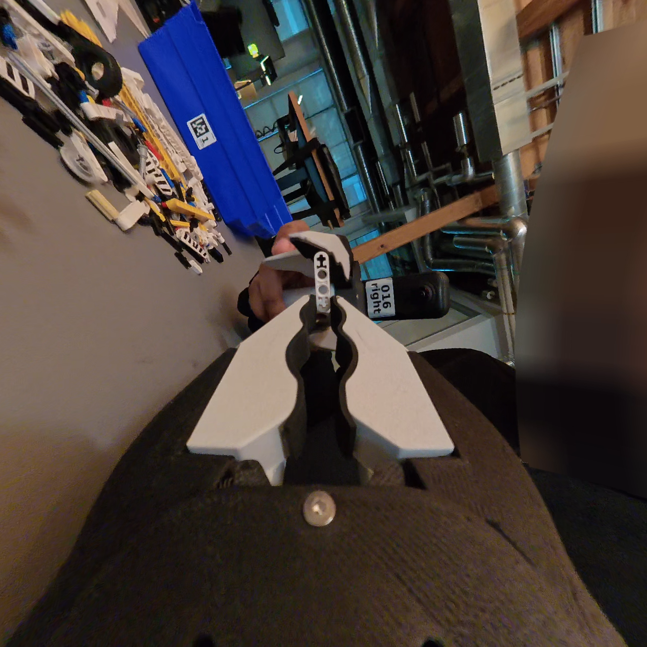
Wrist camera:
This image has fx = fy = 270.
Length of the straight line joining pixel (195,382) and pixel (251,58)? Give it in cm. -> 646.6 cm
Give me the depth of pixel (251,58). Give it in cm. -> 458.4 cm
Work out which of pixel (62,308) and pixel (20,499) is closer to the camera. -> pixel (20,499)
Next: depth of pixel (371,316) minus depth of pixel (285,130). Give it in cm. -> -144.0 cm
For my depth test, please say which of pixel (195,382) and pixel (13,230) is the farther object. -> pixel (13,230)
